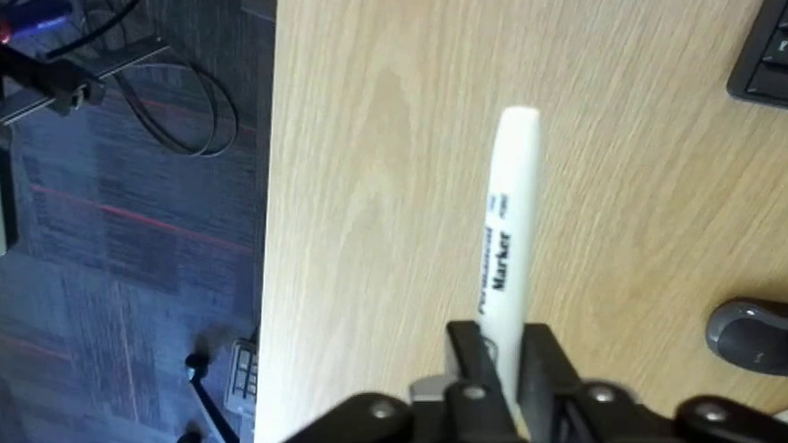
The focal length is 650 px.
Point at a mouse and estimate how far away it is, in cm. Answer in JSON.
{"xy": [780, 339], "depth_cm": 48.4}
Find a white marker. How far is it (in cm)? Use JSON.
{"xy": [511, 200], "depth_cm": 15.3}
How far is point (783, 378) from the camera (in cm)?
54.3
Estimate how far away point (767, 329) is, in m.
0.484
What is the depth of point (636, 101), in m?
0.440
